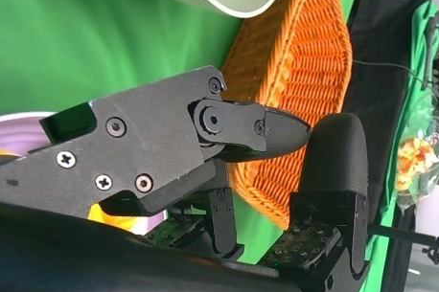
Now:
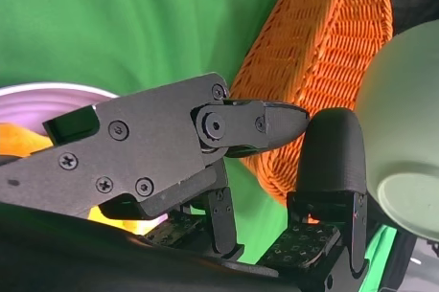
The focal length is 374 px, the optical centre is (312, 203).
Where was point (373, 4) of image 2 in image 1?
[329, 24]
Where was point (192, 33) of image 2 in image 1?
[160, 63]
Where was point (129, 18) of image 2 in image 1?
[100, 54]
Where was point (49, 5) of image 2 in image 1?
[25, 46]
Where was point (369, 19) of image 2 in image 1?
[328, 38]
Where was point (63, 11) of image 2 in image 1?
[39, 50]
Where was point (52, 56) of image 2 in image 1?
[31, 92]
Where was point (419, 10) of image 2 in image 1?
[380, 30]
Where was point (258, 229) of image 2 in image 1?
[247, 247]
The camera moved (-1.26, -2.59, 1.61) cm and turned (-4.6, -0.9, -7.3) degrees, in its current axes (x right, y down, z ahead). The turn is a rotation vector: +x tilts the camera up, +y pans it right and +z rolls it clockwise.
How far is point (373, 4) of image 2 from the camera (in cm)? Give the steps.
Match in image 1: (329, 24)
Lens distortion: small
Without the rotation = (329, 24) rotated by (4.6, 0.9, 7.3) degrees = (361, -10)
Shift in y = -10 - 4 = -14 px
Pixels from centre = -10 - 203 = -213 px
Depth = (focal length * move down - pixels from centre * move ahead) / shift = (374 * (-2.59) - (-213) * 1.61) / (-14) = (-968.66 - (-342.93)) / (-14) = -625.73 / (-14) = 44.7 cm
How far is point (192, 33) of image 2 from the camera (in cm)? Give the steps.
Match in image 1: (160, 63)
Lens distortion: small
Without the rotation = (160, 63) rotated by (4.6, 0.9, 7.3) degrees = (183, 10)
Shift in y = 10 - 33 = -23 px
Pixels from centre = 10 - 203 = -193 px
Depth = (focal length * move down - pixels from centre * move ahead) / shift = (374 * (-2.59) - (-193) * 1.61) / (-23) = (-968.66 - (-310.73)) / (-23) = -657.93 / (-23) = 28.6 cm
